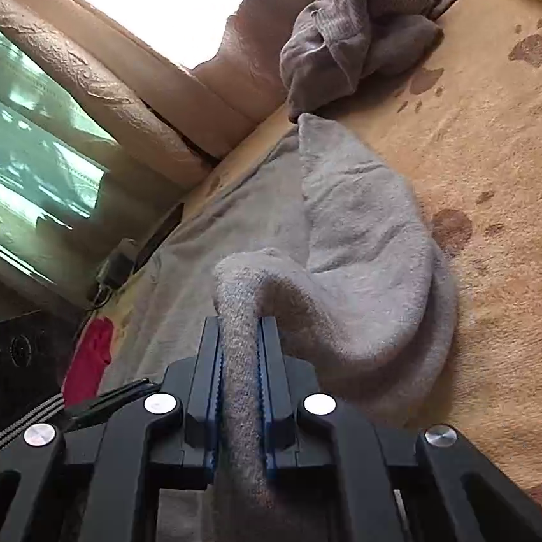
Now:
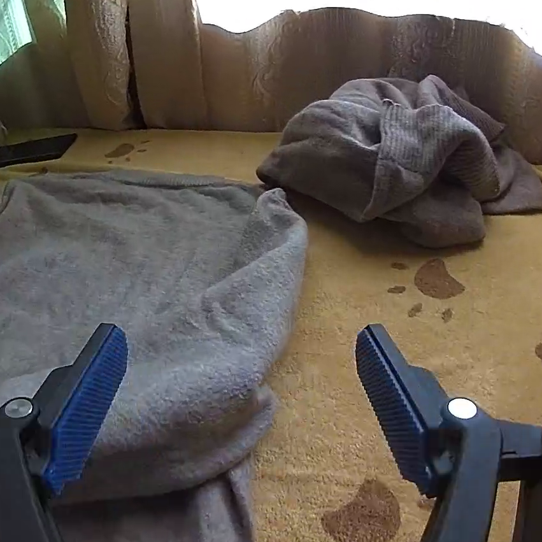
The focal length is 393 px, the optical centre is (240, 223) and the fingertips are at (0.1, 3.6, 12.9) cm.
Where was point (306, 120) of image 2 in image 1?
[284, 66]
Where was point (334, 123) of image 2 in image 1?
[296, 53]
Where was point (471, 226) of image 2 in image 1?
[424, 31]
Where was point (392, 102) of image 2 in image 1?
[316, 10]
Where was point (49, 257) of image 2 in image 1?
[204, 267]
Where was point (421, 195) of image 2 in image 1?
[371, 44]
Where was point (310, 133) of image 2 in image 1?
[291, 71]
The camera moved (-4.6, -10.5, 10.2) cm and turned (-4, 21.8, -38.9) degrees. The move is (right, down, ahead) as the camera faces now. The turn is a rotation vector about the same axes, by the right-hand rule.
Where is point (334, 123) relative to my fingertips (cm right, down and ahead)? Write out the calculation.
Match in image 1: (296, 53)
Lens distortion: too large to triangulate
Depth ≈ 31.9 cm
Right of the camera ≈ 8.0 cm
Down from the camera ≈ -8.4 cm
From the fingertips = (right, down, depth) − fingertips = (8.0, -8.4, 31.9) − (0.1, 3.6, 12.9) = (7.9, -12.0, 19.0) cm
Would the fingertips close on that exact spot? no
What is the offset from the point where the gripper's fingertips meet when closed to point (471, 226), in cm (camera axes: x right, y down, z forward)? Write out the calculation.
Match in image 1: (424, 31)
Lens distortion: too large to triangulate
Depth ≈ 28.7 cm
Right of the camera ≈ 19.3 cm
Down from the camera ≈ 0.3 cm
From the fingertips = (right, down, depth) − fingertips = (19.3, 0.3, 28.7) − (0.1, 3.6, 12.9) = (19.2, -3.3, 15.8) cm
Would the fingertips close on that exact spot? no
